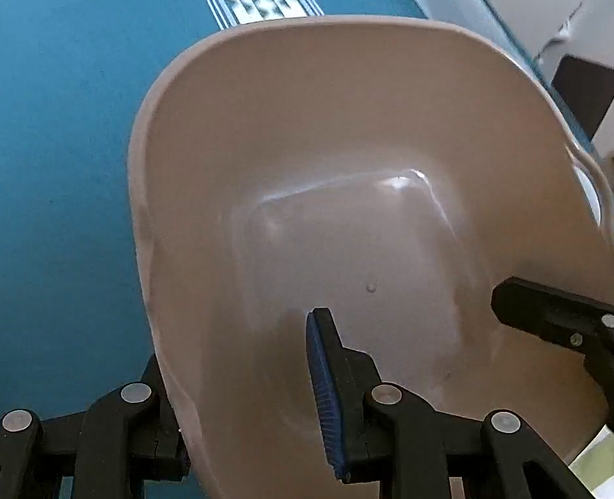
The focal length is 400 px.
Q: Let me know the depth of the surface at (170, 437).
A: 71mm.
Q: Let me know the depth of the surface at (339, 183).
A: 165mm.
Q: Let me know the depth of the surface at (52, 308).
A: 134mm.
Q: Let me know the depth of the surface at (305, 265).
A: 155mm.
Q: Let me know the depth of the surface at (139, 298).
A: 146mm.
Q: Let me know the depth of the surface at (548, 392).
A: 143mm.
